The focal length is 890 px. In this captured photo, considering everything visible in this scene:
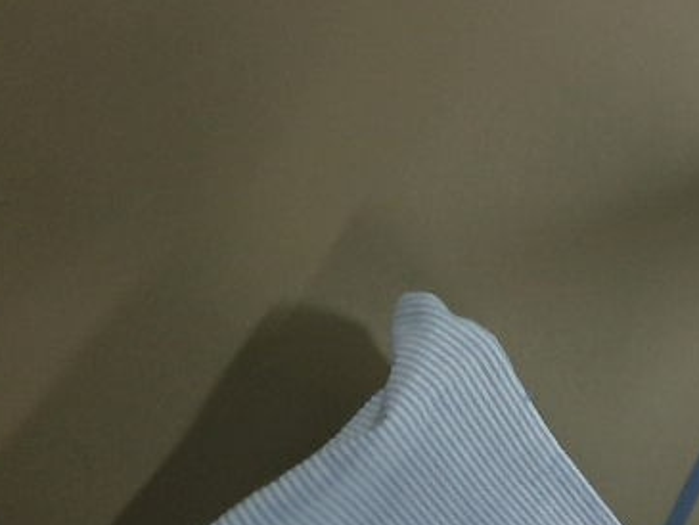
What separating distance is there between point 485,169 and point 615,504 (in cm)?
14.2

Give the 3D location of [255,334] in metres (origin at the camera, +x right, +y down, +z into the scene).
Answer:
(-0.029, 0.022, 0.281)

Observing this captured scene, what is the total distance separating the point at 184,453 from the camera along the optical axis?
0.866 feet

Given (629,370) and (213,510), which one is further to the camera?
(629,370)

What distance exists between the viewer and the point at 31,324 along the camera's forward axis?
24.8 centimetres

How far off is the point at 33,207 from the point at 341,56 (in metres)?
0.119

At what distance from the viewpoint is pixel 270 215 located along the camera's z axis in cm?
29.0

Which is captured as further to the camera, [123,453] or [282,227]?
[282,227]

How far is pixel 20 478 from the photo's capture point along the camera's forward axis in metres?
0.241

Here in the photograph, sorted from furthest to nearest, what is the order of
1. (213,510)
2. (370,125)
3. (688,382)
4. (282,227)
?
(688,382) > (370,125) > (282,227) > (213,510)

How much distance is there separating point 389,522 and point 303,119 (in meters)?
0.134

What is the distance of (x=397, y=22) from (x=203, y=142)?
94mm

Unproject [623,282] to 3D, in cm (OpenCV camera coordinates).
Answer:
(11.5, 0.8, 36.9)

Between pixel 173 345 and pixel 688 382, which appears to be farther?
pixel 688 382

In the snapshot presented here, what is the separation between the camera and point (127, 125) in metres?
0.271

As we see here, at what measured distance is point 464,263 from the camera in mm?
327

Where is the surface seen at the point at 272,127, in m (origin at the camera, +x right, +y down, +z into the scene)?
(-0.025, -0.045, 0.296)

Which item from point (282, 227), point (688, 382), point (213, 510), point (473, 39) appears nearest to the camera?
point (213, 510)

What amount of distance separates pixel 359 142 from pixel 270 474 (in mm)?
116

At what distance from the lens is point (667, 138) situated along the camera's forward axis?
15.66 inches

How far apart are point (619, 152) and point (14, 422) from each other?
0.263 m

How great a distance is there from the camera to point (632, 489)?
35.2 cm

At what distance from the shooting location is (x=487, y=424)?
0.922 ft
